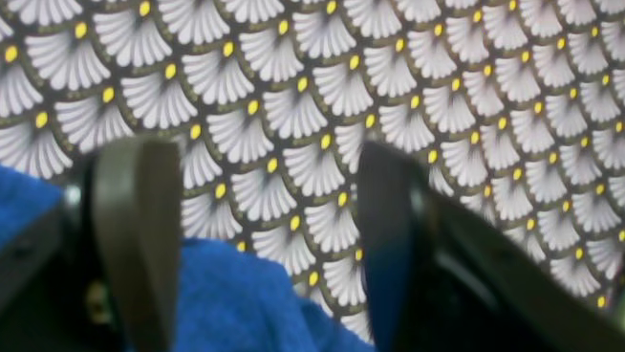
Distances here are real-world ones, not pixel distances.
The vector from pixel x=538, y=33 to pixel x=446, y=221 has a length of 253 millimeters.
Depth comparison of pixel x=538, y=33 and pixel x=378, y=10: the farther is pixel x=538, y=33.
Of the two, pixel x=446, y=221 and pixel x=345, y=331, the one nearest the camera is pixel x=446, y=221.
Depth-wise, of pixel x=473, y=64 and pixel x=620, y=66, the nearer is pixel x=473, y=64.
From where the picture was taken, pixel x=6, y=45 is about 193 millimeters away.
From pixel x=620, y=66 to pixel x=378, y=10 it is 163 millimeters.
